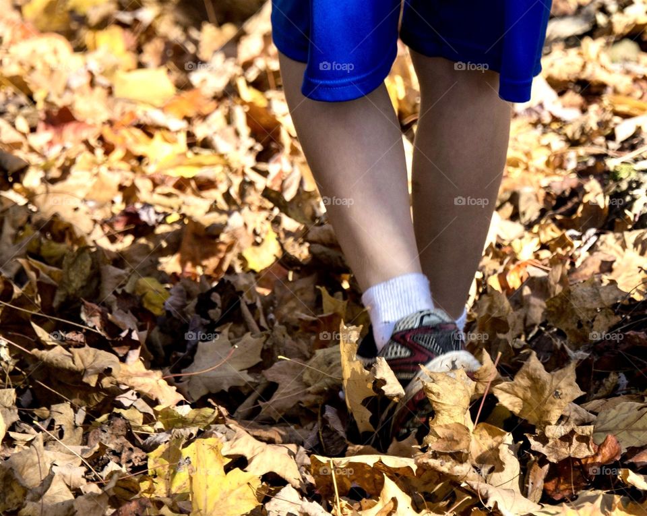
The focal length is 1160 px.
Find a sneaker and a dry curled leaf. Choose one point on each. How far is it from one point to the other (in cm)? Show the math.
Sneaker: pixel (407, 361), depth ≈ 112.3 cm
Dry curled leaf: pixel (539, 392), depth ≈ 110.9 cm
Difference in the image plane ≈ 12.8 cm
Depth difference = 112.3 − 110.9 = 1.4 cm
Distance = √(difference in the image plane² + depth difference²) = √(12.8² + 1.4²) = 12.9 cm
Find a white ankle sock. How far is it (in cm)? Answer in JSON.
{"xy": [395, 303], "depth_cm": 114.5}
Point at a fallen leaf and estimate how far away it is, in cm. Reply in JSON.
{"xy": [355, 379], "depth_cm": 112.8}
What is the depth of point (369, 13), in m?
1.114
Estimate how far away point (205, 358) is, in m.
1.310
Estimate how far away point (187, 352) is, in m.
1.367
